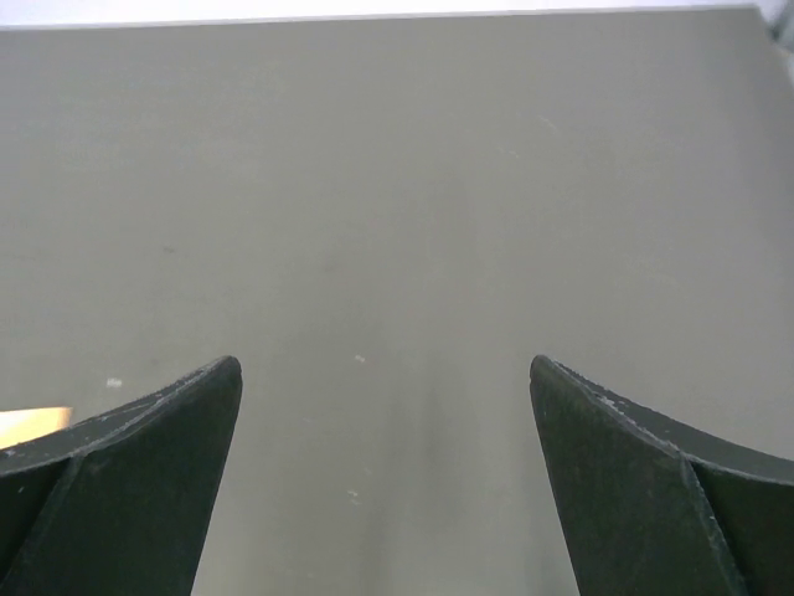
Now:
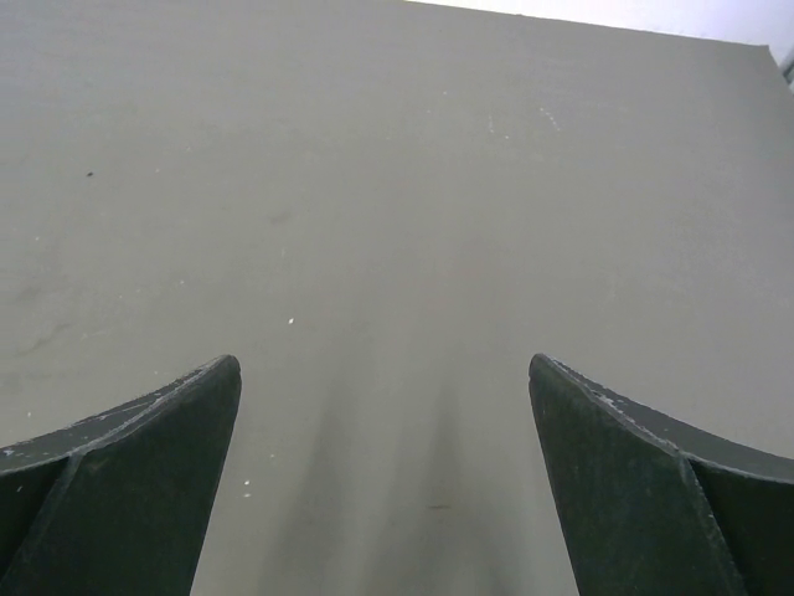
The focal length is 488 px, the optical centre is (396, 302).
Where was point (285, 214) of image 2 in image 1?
[333, 260]
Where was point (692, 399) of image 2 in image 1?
[690, 376]
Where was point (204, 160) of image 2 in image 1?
[254, 220]
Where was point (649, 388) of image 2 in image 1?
[654, 372]
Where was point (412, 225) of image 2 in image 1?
[441, 254]
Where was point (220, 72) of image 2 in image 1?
[246, 126]
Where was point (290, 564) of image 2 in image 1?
[395, 547]
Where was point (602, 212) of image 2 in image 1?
[603, 214]
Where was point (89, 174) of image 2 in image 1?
[164, 249]
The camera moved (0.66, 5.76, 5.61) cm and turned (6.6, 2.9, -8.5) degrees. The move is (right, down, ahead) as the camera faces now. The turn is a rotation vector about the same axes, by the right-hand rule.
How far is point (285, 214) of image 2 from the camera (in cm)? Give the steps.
Same point in image 1: (333, 260)
Lens distortion: small
Without the rotation = (333, 260) rotated by (-6.6, -2.9, 8.5) degrees = (311, 305)
Parallax in y = 305 − 214 = 91 px
Pixels from centre = 305 − 302 = 3 px
Depth = (focal length × move down − pixels from centre × move ahead) ÷ parallax = (488 × 5.76 − 3 × 5.61) ÷ 91 = (2810.88 − 16.83) ÷ 91 = 2794.05 ÷ 91 = 30.7 cm
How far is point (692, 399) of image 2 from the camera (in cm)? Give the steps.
Same point in image 1: (690, 376)
Lens distortion: small
Without the rotation = (690, 376) rotated by (-6.6, -2.9, 8.5) degrees = (647, 473)
Parallax in y = 473 − 399 = 74 px
Pixels from centre = 473 − 302 = 171 px
Depth = (focal length × move down − pixels from centre × move ahead) ÷ parallax = (488 × 5.76 − 171 × 5.61) ÷ 74 = (2810.88 − 959.31) ÷ 74 = 1851.57 ÷ 74 = 25.0 cm
